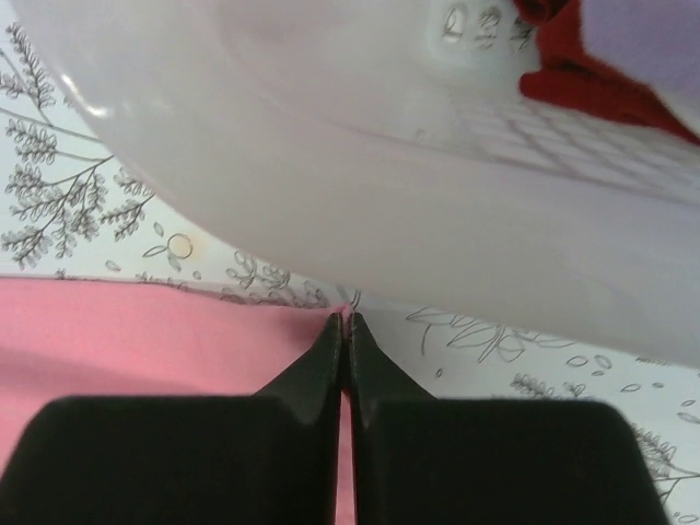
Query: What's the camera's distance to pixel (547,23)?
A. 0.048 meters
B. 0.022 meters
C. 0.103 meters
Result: C
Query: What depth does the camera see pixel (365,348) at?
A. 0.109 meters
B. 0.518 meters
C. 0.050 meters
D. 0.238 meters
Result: A
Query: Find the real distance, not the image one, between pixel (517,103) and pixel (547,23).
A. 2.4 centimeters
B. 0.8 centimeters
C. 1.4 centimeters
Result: A
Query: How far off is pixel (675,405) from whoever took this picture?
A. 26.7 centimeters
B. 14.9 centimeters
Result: B
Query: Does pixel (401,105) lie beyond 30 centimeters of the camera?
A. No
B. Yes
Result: A
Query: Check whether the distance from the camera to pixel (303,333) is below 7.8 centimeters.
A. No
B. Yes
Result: A
